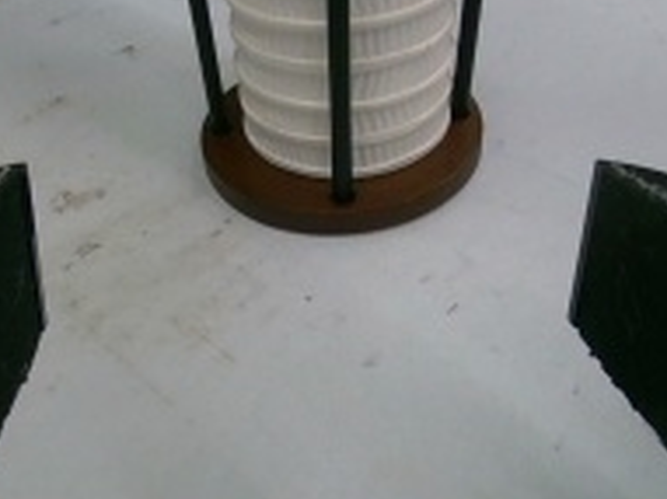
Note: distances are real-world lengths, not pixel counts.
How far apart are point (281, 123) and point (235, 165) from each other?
0.091ft

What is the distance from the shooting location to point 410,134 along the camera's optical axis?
262mm

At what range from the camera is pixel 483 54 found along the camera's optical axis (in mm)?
346

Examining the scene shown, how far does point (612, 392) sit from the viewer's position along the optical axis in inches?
8.42

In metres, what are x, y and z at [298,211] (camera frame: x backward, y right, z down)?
(-0.258, -0.012, -0.013)

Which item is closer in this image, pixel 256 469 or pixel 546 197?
pixel 256 469

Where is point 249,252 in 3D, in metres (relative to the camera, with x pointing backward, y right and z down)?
(-0.258, -0.029, 0.001)

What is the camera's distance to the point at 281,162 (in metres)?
0.270

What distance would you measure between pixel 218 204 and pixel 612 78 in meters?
0.173

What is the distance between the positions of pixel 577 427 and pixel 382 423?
0.165ft

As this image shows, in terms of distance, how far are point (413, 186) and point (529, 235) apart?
0.041m

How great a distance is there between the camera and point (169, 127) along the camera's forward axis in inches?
12.42

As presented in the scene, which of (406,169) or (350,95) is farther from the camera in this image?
(406,169)

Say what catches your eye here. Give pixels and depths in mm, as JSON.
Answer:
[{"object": "round brown holder", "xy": [340, 190], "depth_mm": 254}]

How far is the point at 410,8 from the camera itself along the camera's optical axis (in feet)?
0.760

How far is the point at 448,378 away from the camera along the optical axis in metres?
0.219

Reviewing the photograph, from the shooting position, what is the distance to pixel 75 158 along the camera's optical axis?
304 millimetres

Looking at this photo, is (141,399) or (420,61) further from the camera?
(420,61)
